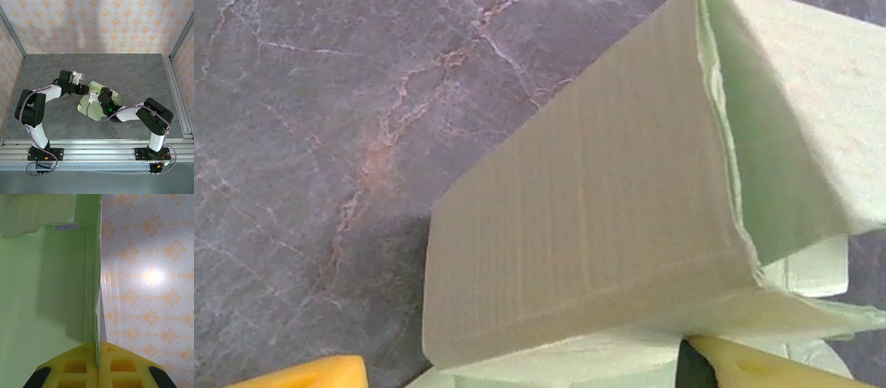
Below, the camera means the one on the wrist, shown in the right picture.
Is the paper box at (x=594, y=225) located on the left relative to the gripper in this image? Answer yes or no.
no
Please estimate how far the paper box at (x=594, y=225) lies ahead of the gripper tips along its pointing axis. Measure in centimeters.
0.9 cm
